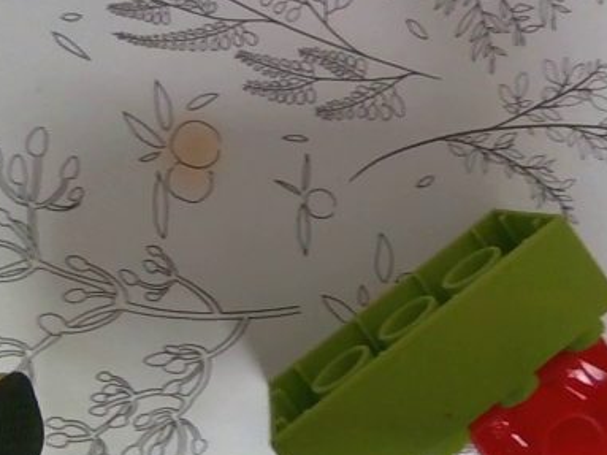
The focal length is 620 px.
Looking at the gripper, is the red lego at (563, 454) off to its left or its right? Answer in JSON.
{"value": "right"}
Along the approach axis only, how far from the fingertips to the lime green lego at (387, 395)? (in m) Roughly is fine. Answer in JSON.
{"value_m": 0.01}
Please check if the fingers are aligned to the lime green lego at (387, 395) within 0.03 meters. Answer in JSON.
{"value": true}
